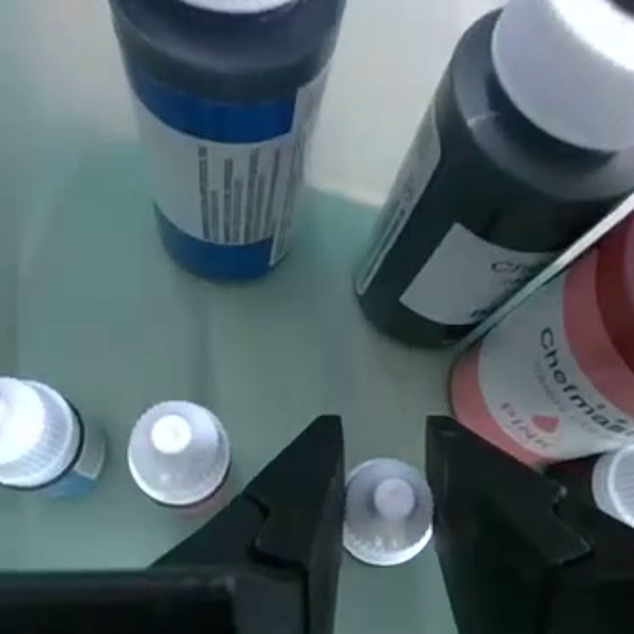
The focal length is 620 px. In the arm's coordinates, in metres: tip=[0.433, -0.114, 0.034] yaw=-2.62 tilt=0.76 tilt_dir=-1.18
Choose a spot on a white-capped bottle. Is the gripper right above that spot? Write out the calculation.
White-capped bottle: pixel (382, 513)
Where the gripper would land: (351, 479)
Error right in the image ~ -0.003 m
Error up in the image ~ -0.013 m
Image right, in the arm's axes = (cos(yaw), sin(yaw)) = (cos(-2.62), sin(-2.62)) = (-0.867, -0.498)
Image up, in the arm's axes = (-sin(yaw), cos(yaw)) = (0.498, -0.867)
Move = error right * image right + error up * image up = -0.003 * (-0.867, -0.498) + (-0.013) * (0.498, -0.867) = (-0.004, 0.013) m
Target = tip + move = (0.433, -0.114) + (-0.004, 0.013) = (0.429, -0.101) m
Distance to move = sqrt((-0.004)**2 + 0.013**2) = 0.014 m
Lined up (within 0.02 m)? 0.014 < 0.02, so yes
